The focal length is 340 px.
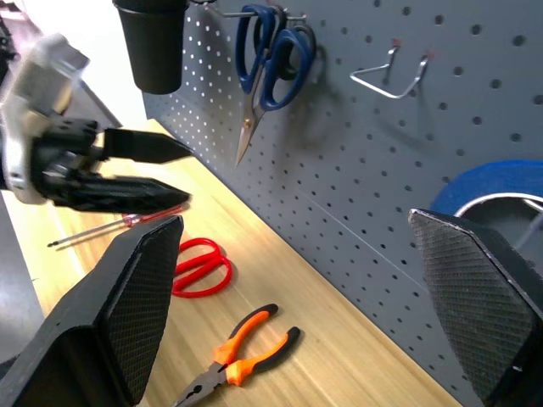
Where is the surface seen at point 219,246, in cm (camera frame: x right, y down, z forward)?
(-6.7, 6.2, 46.7)

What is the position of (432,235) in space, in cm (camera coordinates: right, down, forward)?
(4.6, 0.9, 9.3)

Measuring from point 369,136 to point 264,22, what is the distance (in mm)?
130

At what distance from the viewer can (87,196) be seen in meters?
0.237

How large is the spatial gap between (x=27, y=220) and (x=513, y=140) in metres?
0.578

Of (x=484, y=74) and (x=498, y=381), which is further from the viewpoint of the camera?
(x=484, y=74)

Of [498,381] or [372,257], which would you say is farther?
[372,257]

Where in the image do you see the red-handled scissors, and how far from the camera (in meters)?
(200, 271), 0.428 meters

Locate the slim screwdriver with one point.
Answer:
(130, 219)

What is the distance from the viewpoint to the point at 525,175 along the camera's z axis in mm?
197

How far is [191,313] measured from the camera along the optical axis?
1.290 feet

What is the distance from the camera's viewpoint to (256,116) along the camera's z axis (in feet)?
1.136

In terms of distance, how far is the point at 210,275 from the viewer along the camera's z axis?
0.434m

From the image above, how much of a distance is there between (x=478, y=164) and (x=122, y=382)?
9.40 inches

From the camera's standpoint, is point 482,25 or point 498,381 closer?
point 498,381

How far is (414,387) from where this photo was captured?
340 mm

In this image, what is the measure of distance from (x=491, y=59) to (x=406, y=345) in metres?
0.294

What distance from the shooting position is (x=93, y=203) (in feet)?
0.788

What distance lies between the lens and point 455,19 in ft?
0.656
